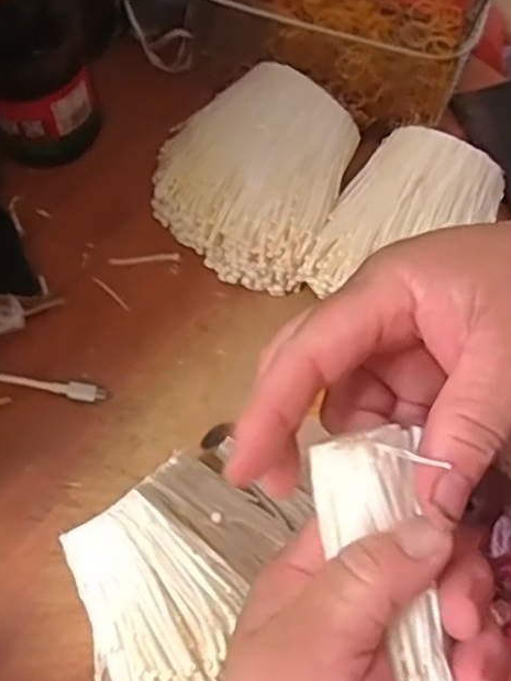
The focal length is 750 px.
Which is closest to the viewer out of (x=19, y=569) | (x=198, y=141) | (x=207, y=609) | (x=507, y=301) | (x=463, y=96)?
(x=507, y=301)

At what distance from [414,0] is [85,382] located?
1.362 ft

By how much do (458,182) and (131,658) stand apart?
1.108 feet

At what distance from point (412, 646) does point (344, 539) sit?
0.037 m

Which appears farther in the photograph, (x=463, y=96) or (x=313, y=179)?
(x=463, y=96)

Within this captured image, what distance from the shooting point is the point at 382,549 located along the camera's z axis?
0.222 meters

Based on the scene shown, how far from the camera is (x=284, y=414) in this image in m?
0.231

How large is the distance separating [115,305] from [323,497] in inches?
12.12

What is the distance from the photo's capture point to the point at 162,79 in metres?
0.573

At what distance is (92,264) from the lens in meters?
0.526

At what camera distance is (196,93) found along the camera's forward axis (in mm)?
572

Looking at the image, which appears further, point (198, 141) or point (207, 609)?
point (198, 141)

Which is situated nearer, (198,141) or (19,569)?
(19,569)

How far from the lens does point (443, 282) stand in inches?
9.31

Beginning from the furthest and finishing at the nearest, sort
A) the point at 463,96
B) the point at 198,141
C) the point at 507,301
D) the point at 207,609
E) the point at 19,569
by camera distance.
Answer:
the point at 463,96, the point at 198,141, the point at 19,569, the point at 207,609, the point at 507,301

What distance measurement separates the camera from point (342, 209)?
1.641ft

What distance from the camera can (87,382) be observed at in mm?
490

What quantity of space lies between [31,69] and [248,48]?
176 millimetres

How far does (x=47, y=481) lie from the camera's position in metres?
0.472

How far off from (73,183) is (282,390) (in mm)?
376

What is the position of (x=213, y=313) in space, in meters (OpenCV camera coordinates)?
(-0.028, -0.019, 0.516)

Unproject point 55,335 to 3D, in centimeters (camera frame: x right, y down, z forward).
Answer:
(-13.3, -0.4, 50.2)

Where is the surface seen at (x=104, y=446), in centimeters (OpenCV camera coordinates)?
(-9.5, 6.7, 48.0)
